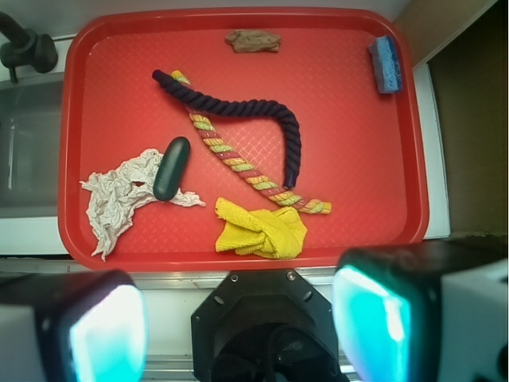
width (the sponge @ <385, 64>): 3 centimeters
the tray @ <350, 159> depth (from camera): 30 centimeters
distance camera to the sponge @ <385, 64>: 29 centimeters
